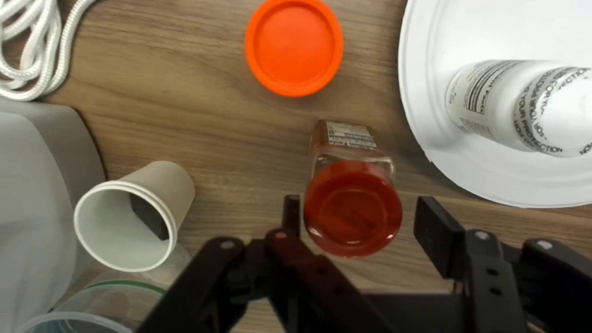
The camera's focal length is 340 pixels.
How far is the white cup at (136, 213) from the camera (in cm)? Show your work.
Real size ≈ 5.9 cm
Edges: (122, 178), (158, 265)
Size in pixels = sqrt((158 - 122)^2 + (265 - 178)^2) = 94 px
Depth = focal length * real size / size in pixels = 340 * 5.9 / 94 = 21.3 cm
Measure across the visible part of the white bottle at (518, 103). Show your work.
Real size ≈ 4.6 cm
Edges: (518, 60), (518, 150)
Size in pixels = 150 - 60 = 90 px
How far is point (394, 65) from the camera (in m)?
0.224
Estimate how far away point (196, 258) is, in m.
0.108
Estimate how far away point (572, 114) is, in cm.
14.8
